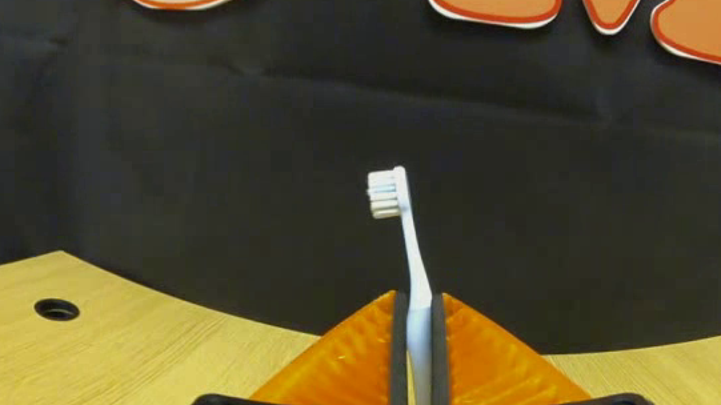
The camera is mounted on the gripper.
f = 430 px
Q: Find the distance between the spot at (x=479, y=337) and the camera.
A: 11.6 centimeters
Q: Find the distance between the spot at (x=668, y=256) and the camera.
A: 39.6 centimeters
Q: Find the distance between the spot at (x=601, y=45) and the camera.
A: 33.5 centimeters
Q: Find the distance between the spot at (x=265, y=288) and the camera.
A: 48.4 centimeters
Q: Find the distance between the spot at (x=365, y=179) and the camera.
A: 42.1 centimeters
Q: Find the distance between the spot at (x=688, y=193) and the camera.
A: 37.0 centimeters
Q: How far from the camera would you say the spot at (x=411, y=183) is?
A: 41.4 centimeters
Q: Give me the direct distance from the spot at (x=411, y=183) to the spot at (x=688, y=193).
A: 30.9 centimeters
